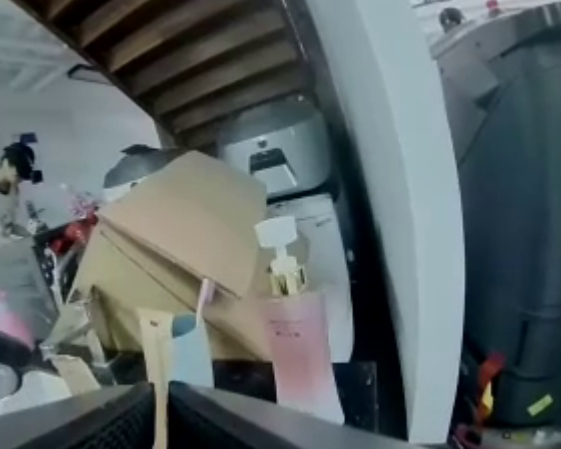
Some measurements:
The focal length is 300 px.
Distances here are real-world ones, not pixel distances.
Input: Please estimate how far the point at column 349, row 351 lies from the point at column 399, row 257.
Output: About 292 millimeters.
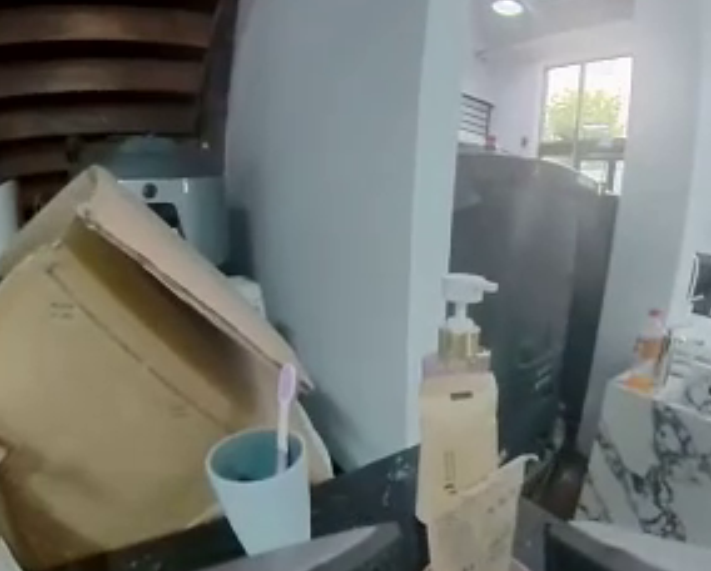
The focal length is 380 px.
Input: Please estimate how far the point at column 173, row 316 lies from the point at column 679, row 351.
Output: About 1201 millimeters.
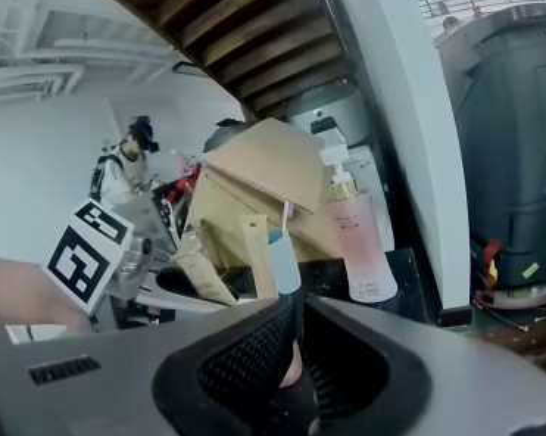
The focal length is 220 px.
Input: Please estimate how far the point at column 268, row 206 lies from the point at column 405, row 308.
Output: About 339 millimeters.
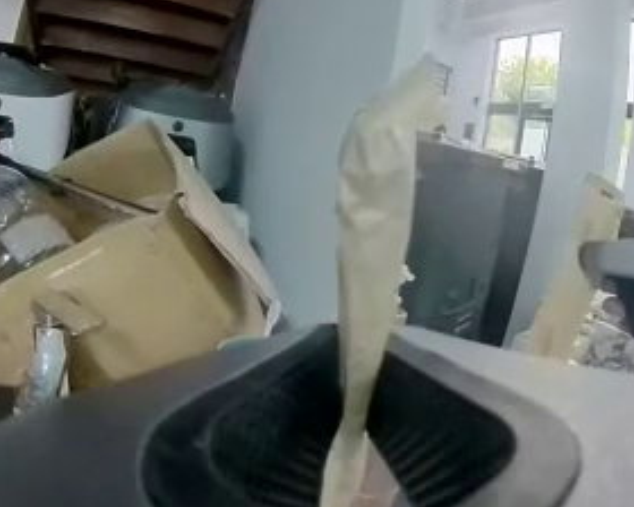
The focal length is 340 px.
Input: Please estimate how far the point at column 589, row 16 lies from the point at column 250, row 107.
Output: About 1848 millimeters.
